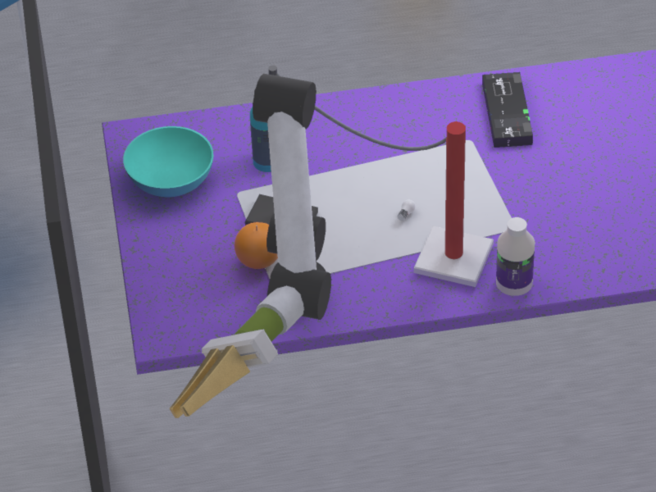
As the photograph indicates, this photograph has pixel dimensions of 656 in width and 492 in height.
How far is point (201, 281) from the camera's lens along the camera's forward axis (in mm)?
3556

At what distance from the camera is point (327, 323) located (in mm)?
3485

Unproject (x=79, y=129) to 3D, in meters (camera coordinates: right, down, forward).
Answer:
(-0.562, -0.264, 5.039)

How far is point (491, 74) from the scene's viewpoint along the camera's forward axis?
3.85 m

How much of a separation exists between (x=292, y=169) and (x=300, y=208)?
58 mm

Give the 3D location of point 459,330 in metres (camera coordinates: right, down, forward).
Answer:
(0.270, 0.174, 4.577)

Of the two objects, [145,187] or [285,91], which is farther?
[145,187]

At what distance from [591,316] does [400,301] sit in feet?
3.82

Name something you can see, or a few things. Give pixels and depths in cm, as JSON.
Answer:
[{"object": "bottle", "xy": [515, 258], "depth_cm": 345.6}, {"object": "bowl", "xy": [168, 161], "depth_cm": 374.5}]

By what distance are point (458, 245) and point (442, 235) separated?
0.211ft

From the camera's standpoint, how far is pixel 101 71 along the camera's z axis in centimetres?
517.5

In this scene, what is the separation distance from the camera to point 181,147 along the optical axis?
3744 mm

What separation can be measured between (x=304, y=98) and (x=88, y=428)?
2.265 ft

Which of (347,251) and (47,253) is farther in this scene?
(47,253)

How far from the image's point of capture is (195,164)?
3.73m

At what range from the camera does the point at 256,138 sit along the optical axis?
368.2cm

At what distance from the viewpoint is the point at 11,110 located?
5090 millimetres
